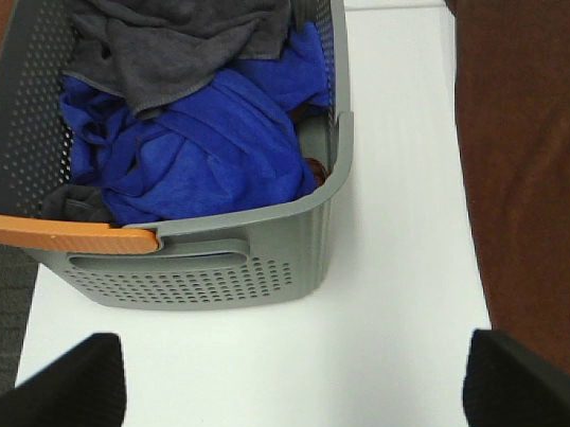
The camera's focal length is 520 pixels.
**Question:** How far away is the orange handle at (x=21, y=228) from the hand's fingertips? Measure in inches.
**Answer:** 9.6 in.

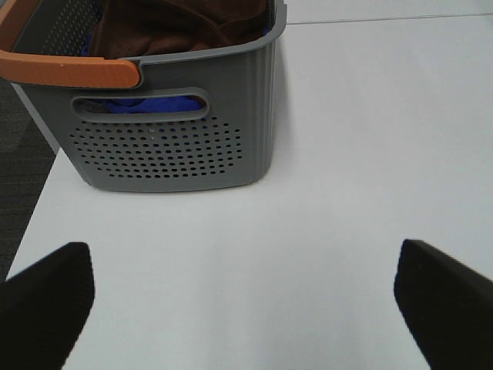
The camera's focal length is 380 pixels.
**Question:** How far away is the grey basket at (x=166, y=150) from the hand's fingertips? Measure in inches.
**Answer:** 10.9 in.

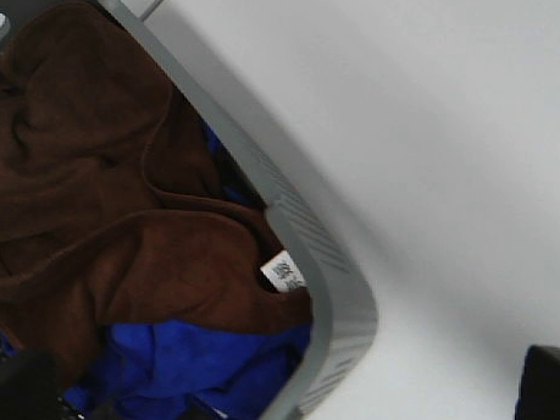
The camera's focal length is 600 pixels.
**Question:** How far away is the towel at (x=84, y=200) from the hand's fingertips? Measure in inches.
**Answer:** 14.3 in.

